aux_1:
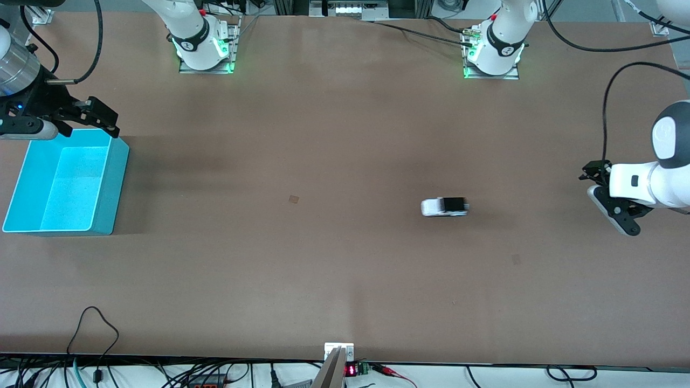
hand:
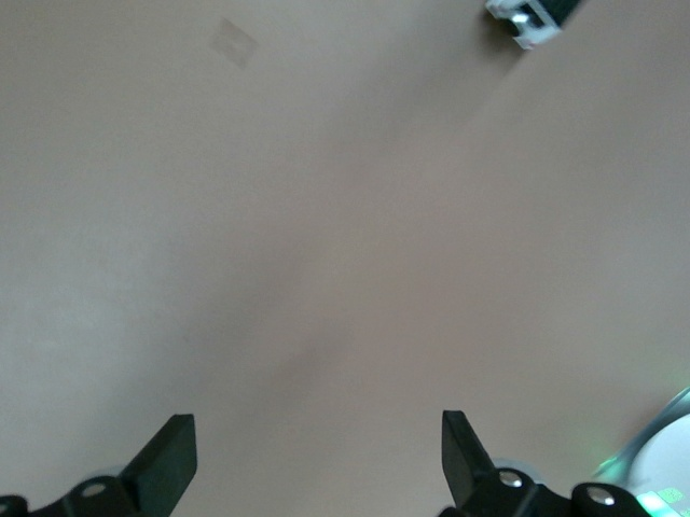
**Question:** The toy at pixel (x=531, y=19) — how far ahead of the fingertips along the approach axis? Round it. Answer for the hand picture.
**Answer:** Something like 19cm.

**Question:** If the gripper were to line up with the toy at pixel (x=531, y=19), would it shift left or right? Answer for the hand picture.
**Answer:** Right, judging by the image.

